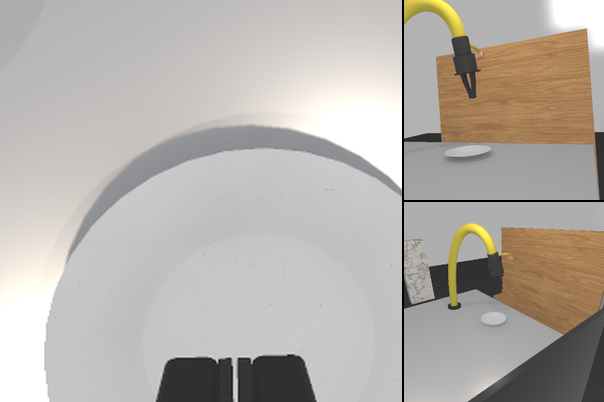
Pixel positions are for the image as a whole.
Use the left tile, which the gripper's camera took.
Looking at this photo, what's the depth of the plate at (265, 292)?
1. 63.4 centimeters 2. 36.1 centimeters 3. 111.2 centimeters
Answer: 2.
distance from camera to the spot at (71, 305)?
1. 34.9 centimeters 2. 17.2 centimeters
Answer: 1.
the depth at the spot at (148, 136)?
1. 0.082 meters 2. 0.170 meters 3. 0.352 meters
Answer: 3.
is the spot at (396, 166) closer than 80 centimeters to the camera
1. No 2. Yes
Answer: 2.
